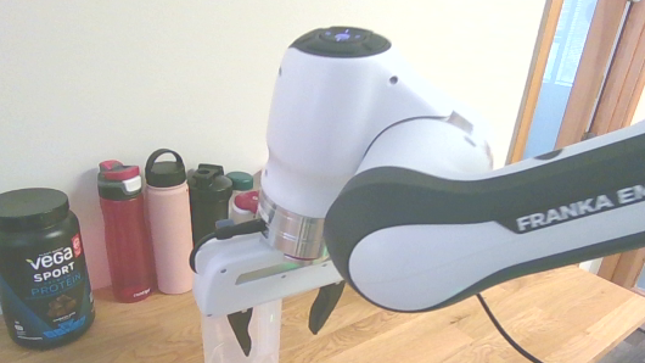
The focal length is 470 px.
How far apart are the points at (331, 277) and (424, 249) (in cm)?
23.3
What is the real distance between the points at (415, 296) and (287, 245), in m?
0.15
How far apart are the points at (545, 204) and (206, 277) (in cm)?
27.6
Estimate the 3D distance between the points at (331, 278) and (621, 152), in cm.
30.5
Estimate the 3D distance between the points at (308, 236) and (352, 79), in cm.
13.6
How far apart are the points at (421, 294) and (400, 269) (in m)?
0.02
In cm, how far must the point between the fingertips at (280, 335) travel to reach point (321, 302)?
6.9
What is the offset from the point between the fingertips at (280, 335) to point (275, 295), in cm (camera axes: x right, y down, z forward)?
0.1, -5.9, -8.9
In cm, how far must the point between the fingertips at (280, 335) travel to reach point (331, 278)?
11.4
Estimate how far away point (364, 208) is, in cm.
27.6
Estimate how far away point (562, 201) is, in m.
0.24
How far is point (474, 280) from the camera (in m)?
0.28
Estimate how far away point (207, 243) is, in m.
0.40
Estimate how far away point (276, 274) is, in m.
0.45
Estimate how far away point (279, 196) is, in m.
0.38
